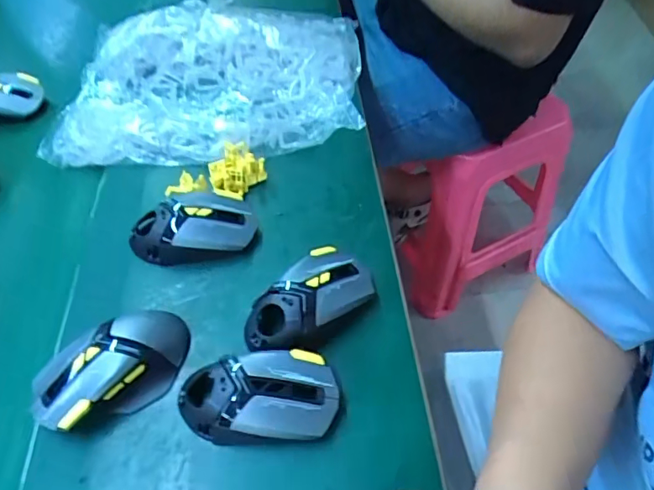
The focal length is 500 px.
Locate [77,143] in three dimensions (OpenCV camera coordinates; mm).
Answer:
(-290, -119, 580)

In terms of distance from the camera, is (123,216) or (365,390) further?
(123,216)

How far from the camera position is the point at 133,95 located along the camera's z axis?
649mm

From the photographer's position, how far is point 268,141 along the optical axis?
0.566 m

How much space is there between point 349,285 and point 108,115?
0.382 m

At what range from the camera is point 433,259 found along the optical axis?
118.7 cm

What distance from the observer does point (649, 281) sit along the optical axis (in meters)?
0.286

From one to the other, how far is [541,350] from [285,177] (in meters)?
0.314

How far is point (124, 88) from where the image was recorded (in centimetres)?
65.9

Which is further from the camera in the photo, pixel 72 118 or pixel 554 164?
pixel 554 164

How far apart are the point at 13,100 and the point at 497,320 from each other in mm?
1109

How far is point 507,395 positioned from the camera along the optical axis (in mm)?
343

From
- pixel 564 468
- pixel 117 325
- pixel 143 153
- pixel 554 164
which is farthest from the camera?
pixel 554 164

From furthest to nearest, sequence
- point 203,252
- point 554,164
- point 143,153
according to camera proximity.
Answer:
point 554,164, point 143,153, point 203,252

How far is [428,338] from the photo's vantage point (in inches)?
48.16

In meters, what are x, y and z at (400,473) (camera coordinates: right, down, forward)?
(0.052, 0.161, 0.348)

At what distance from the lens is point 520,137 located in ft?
2.994

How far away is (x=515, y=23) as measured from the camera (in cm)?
63.4

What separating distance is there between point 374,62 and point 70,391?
2.193 feet

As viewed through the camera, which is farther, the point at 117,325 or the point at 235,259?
the point at 235,259

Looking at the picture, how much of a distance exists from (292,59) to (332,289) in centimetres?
37.7

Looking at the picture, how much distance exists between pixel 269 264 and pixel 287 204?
0.073 m

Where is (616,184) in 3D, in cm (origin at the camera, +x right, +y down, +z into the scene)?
(17.4, -3.7, 29.7)
